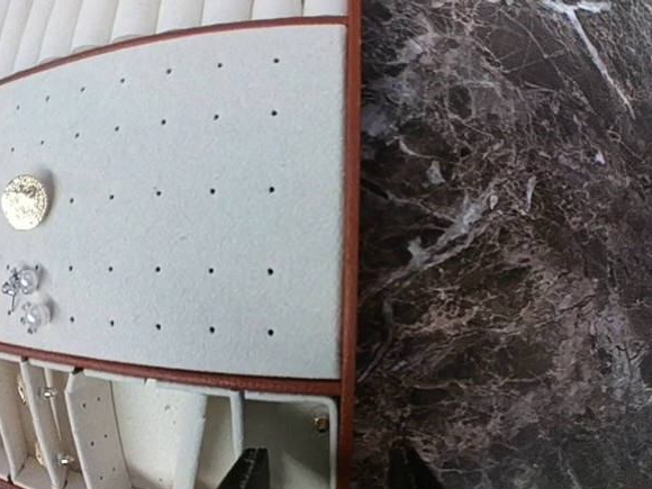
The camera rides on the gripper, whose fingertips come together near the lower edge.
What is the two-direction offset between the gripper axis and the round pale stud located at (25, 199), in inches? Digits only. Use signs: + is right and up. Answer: -3.4, 2.7
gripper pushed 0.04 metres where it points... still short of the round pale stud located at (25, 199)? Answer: no
